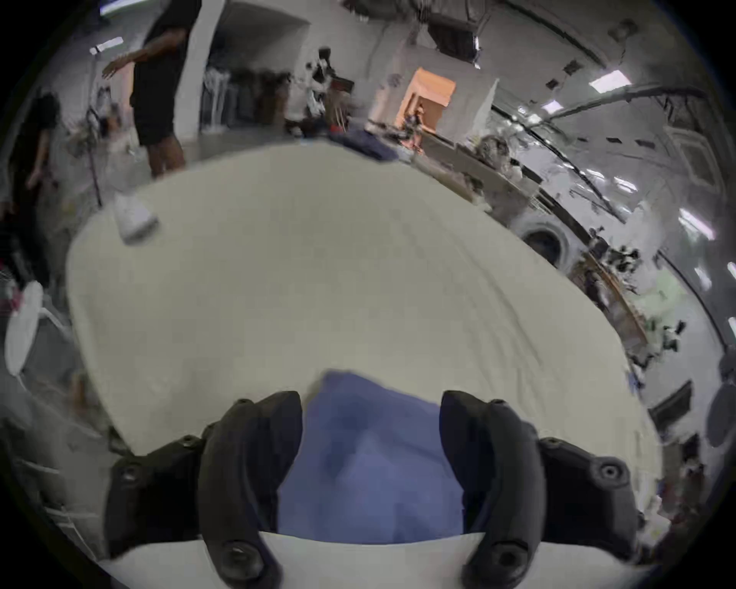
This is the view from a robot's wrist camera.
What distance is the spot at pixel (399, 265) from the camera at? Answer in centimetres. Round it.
Measured from the camera, the spot at pixel (399, 265) is 37 cm away.
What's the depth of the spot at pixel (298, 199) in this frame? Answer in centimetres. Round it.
The spot at pixel (298, 199) appears at a camera distance of 39 cm.
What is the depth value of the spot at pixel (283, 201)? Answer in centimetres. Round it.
From where the picture was taken, the spot at pixel (283, 201) is about 37 cm away.
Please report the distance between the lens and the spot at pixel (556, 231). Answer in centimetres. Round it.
The picture puts the spot at pixel (556, 231) at a depth of 110 cm.
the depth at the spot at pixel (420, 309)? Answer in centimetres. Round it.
In camera coordinates, the spot at pixel (420, 309) has a depth of 32 cm.
